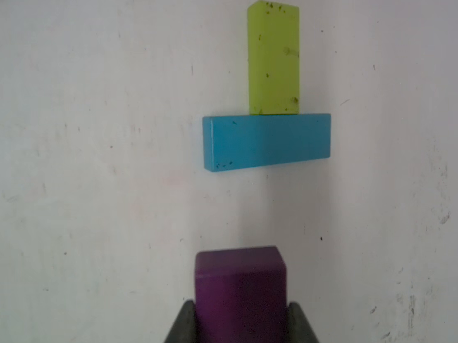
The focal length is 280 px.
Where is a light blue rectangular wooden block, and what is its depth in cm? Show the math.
Location: (245, 142)
Endpoints: (266, 115), (268, 164)
Span in pixels = √((268 − 266)² + (164 − 115)²) = 49 px
Actual span ≈ 2.9 cm
Depth = focal length × actual span ÷ span in pixels = 280 × 2.9 ÷ 49 = 16.6 cm
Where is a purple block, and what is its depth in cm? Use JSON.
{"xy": [240, 277], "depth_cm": 8.4}
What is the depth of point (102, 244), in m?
0.149
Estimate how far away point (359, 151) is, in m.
0.236
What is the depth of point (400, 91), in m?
0.256
